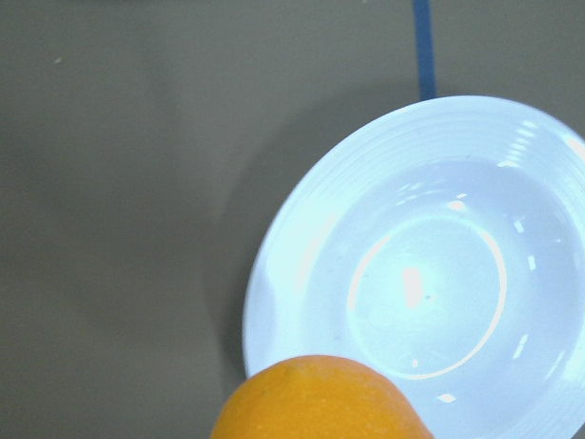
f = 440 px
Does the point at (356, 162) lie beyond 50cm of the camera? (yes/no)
no
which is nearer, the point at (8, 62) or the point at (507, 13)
the point at (8, 62)
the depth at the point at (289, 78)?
23.7cm
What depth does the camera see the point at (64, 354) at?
23.5cm
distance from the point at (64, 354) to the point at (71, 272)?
4.5cm
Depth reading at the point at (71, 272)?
23.0cm
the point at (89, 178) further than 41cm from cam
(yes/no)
no
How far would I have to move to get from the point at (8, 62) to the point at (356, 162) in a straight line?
17.6cm
